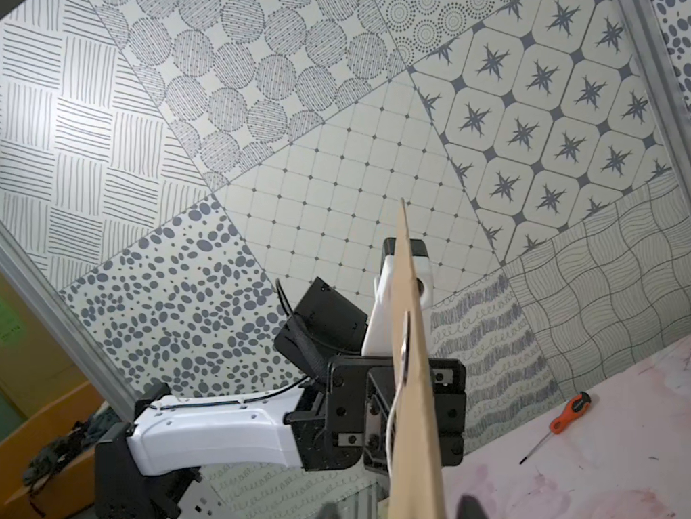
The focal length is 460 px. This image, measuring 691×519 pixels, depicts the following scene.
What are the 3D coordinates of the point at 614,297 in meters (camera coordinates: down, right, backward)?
(0.061, 0.475, -0.756)

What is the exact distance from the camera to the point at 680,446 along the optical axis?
1.897 ft

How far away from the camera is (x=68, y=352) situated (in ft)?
2.669

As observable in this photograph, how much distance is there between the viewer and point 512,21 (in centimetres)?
65.2

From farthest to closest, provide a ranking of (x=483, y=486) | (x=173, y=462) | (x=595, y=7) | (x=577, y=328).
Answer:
(x=577, y=328), (x=483, y=486), (x=595, y=7), (x=173, y=462)

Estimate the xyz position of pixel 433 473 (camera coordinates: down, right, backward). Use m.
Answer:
(0.040, 0.018, -0.090)

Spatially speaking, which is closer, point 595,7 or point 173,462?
point 173,462

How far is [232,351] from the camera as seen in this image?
0.828m

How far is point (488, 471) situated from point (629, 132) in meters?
0.569

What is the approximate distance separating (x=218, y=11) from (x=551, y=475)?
0.807 meters

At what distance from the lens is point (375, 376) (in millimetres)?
305

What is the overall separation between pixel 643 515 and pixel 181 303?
2.447ft

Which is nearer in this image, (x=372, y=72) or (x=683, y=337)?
(x=372, y=72)

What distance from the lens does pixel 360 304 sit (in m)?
0.785

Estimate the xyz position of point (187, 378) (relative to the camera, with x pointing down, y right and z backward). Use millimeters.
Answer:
(199, -280, -850)

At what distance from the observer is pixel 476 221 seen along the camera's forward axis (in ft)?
2.407

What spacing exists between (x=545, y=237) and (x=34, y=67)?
2.673 feet

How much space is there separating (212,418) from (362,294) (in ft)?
1.235

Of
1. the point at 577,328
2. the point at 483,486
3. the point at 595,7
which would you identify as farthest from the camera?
the point at 577,328

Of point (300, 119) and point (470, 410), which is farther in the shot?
point (470, 410)

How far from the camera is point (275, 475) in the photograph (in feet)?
2.953

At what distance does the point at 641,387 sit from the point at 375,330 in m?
0.608

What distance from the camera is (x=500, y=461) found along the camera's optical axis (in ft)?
2.456
